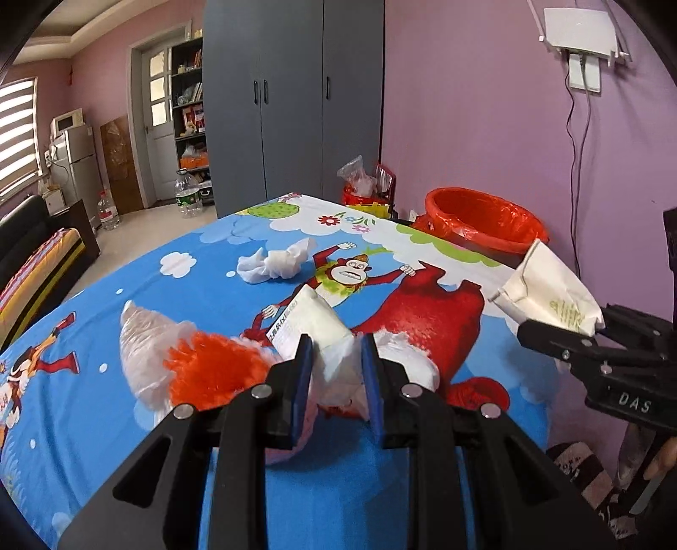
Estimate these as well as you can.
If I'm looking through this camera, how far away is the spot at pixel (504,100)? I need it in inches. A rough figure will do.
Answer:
Roughly 19 inches from the viewpoint.
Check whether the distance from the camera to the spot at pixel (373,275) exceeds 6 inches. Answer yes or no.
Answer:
Yes
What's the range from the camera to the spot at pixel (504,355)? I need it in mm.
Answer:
Its depth is about 214 millimetres.
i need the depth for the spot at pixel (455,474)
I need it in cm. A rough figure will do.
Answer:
About 4 centimetres from the camera.
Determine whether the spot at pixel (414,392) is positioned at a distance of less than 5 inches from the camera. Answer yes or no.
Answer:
Yes
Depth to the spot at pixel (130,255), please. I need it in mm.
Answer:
It's about 1569 millimetres away.
